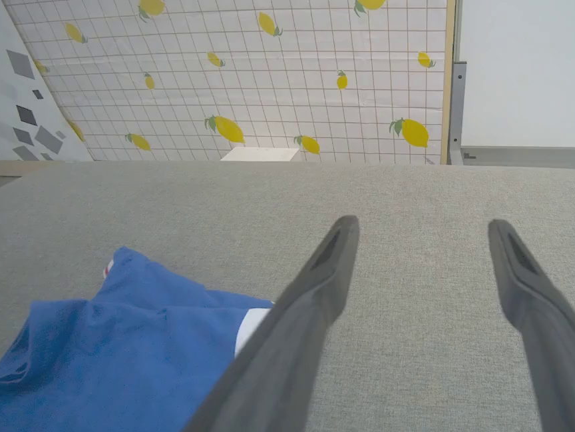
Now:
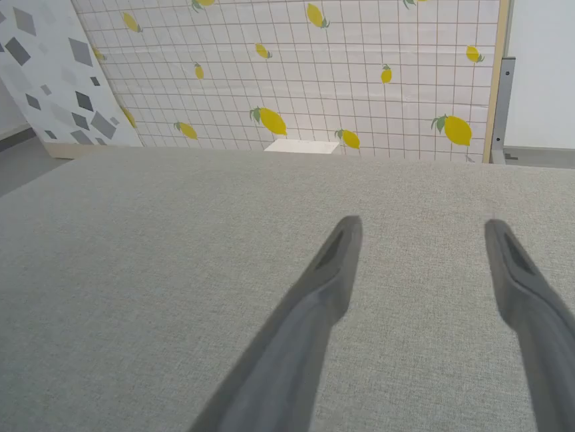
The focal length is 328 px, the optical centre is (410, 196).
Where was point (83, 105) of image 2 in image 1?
[25, 120]
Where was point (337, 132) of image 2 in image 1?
[296, 138]
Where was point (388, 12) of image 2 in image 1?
[340, 20]
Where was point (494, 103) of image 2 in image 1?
[446, 105]
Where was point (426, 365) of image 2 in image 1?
[369, 348]
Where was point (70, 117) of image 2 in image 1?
[12, 132]
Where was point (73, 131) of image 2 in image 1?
[16, 147]
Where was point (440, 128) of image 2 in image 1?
[398, 131]
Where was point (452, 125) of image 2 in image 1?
[409, 127]
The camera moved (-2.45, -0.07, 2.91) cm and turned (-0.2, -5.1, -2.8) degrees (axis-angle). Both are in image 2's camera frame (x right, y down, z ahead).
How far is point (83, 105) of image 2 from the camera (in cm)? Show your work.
In image 1: (25, 120)
Lens distortion: too large to triangulate
Estimated depth: about 102.0 cm
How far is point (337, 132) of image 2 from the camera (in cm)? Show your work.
In image 1: (296, 138)
Lens distortion: small
With the camera's turn undone = (296, 138) rotated by (0.2, 5.1, 2.8) degrees = (331, 134)
Disparity in x = 331 - 337 = -6 px, too small to triangulate
Estimated depth: about 92.7 cm
